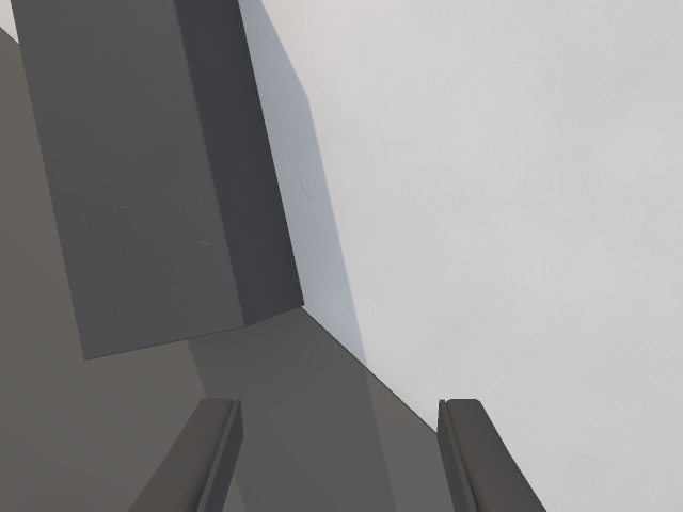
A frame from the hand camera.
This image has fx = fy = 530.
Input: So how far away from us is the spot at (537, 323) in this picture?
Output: 7.5 in from the camera.
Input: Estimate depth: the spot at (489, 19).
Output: It's 7.6 in away.
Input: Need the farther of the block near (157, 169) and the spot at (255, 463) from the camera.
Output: The farther one is the spot at (255, 463).
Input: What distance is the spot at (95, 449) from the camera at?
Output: Depth: 9.1 in.
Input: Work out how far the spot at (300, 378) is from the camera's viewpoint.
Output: Looks like 8.2 in.
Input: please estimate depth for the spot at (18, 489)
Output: That's 9.4 in.
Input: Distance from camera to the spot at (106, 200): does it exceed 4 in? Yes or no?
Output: yes
